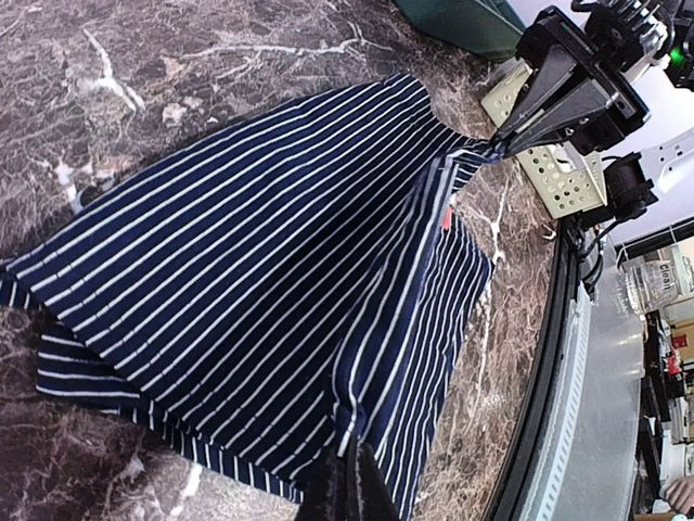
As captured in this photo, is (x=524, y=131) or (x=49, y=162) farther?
(x=524, y=131)

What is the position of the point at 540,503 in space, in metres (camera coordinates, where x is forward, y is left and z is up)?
(0.259, -0.188, -0.223)

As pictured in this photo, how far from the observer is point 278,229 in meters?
0.181

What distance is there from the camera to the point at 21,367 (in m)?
0.101

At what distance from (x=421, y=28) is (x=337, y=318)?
0.390 m

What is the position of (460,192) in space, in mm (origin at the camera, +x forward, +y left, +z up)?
(315, -109, 62)

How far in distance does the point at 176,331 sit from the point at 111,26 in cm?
18.2

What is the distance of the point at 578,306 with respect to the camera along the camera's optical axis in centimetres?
41.9

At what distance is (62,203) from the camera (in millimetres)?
128

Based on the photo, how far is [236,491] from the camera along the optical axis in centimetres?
13.7

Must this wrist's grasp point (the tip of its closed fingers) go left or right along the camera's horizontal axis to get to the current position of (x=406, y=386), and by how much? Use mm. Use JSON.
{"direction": "right", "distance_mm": 36}

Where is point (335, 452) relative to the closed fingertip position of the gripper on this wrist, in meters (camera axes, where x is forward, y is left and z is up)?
(-0.009, 0.003, 0.007)

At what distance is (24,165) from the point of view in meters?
0.120

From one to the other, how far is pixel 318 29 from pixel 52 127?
0.737 ft

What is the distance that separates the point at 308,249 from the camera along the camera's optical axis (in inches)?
7.40

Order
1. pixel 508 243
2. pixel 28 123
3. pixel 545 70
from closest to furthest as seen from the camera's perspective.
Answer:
1. pixel 28 123
2. pixel 545 70
3. pixel 508 243

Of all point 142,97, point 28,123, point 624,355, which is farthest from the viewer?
point 624,355

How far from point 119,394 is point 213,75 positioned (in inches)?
7.05

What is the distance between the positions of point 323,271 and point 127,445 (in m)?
0.123

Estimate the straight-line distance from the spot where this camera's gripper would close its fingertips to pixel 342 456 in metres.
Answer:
0.012

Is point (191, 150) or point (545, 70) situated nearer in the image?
point (191, 150)

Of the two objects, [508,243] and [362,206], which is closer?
[362,206]

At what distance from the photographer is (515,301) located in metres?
0.321

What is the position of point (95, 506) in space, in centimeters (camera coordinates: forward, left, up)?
(10.1, 9.4, -9.4)

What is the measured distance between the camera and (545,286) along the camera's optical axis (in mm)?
377

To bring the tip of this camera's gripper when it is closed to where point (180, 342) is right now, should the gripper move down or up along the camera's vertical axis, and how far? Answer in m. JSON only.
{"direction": "up", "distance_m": 0.022}

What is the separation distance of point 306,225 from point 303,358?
69 mm
